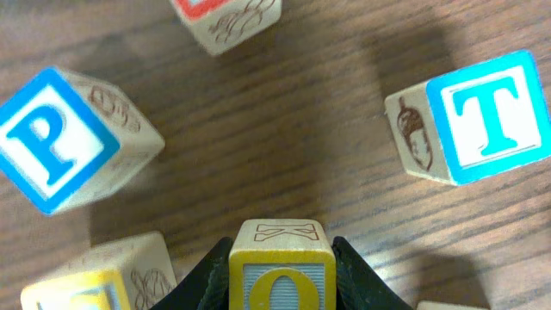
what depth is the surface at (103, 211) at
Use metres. 0.107
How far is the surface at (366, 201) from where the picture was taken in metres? 0.107
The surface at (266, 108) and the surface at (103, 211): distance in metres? 0.074
